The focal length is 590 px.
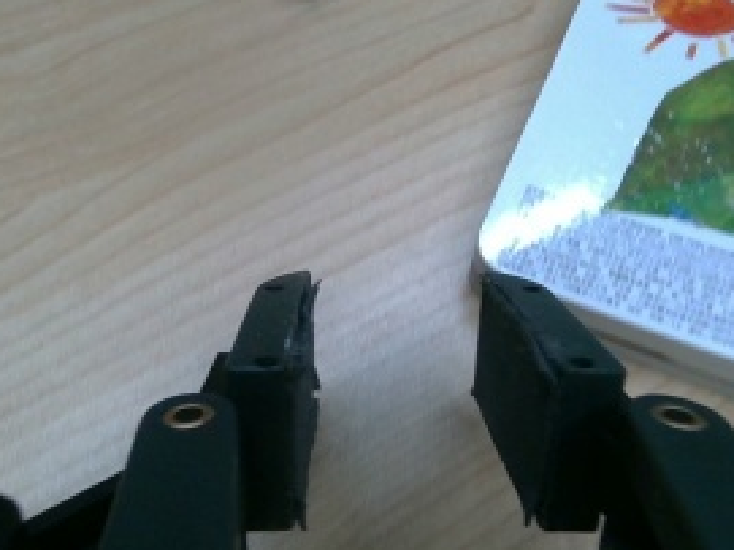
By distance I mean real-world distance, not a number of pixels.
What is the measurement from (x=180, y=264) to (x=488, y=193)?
7.5 centimetres

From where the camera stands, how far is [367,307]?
4.99 inches

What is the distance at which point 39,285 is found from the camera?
0.419 feet

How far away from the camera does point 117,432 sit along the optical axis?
4.35 inches

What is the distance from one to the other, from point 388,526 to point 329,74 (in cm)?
12.1

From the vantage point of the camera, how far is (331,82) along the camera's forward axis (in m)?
0.165

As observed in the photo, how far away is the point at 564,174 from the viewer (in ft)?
0.435

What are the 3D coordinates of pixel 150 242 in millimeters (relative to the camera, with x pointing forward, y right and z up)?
(135, -50, 8)

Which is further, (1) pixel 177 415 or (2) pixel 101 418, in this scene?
(2) pixel 101 418

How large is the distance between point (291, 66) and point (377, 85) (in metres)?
0.026

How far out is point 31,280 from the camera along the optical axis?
129 millimetres

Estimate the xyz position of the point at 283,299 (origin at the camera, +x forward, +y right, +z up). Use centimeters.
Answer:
(8.9, -1.3, -0.4)

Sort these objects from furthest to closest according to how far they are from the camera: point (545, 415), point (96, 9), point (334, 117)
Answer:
point (96, 9) → point (334, 117) → point (545, 415)

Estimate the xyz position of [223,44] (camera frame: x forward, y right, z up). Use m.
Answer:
(0.174, -0.043, 0.069)

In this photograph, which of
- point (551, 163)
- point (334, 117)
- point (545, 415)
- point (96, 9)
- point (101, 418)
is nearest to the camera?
point (545, 415)

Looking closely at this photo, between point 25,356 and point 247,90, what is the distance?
9.0cm

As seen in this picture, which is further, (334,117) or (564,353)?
(334,117)

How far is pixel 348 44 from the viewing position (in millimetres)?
175

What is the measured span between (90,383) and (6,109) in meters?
0.091

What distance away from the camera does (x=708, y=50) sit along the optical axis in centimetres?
15.6

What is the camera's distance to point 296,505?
76 mm

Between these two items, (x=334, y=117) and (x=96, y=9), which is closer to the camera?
(x=334, y=117)

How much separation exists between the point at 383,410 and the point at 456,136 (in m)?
0.077
